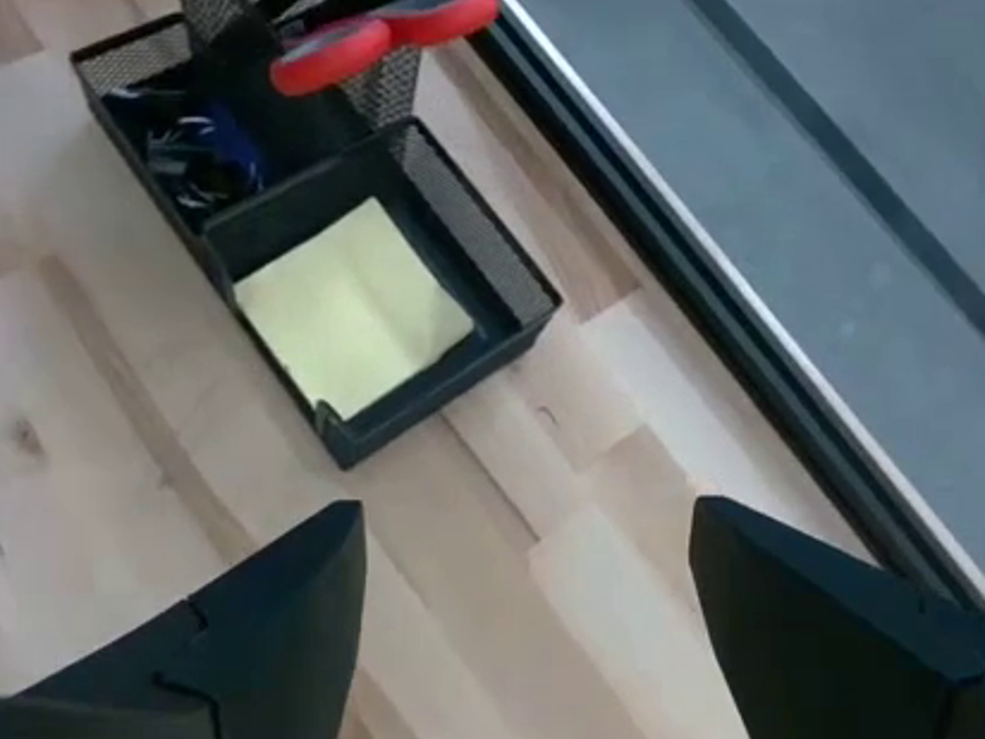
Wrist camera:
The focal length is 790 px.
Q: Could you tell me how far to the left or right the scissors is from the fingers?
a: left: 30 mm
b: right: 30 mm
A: a
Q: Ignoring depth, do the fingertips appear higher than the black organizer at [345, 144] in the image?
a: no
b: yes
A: a
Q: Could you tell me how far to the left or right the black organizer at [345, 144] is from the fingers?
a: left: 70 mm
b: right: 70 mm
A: a
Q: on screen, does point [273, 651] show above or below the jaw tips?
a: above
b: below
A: b
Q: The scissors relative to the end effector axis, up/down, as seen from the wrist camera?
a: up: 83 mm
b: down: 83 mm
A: a
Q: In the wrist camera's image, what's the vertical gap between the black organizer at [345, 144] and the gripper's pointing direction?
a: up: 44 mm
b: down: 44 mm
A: a
